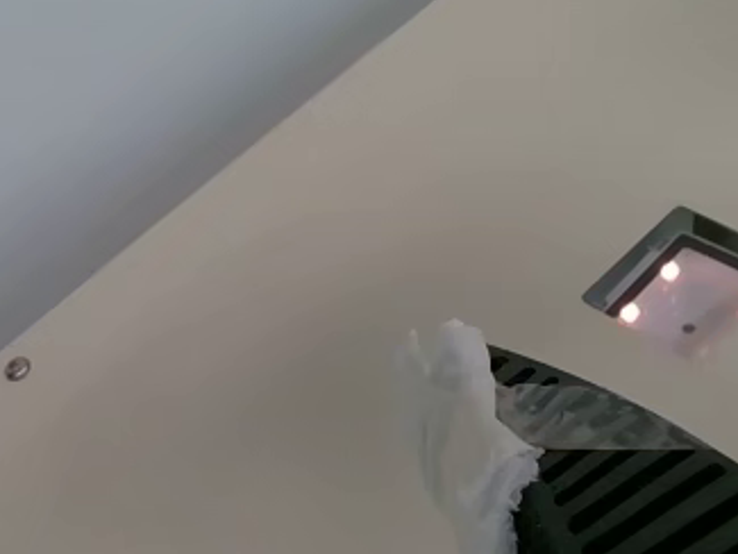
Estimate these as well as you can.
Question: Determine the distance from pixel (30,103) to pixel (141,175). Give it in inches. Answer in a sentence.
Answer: The vector from pixel (30,103) to pixel (141,175) has a length of 3.1 inches.

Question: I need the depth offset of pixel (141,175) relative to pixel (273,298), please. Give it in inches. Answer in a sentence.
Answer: From the camera, pixel (141,175) is more distant than pixel (273,298) by 3.5 inches.

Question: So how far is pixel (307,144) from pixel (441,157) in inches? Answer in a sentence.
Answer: Measured point to point, pixel (307,144) and pixel (441,157) are 2.8 inches apart.

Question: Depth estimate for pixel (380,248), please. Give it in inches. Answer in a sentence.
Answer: Pixel (380,248) has a depth from the camera of 16.1 inches.

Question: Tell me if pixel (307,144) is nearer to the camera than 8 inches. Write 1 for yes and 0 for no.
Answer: 0

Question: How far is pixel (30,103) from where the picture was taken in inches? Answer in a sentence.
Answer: From where the picture was taken, pixel (30,103) is about 16.9 inches away.

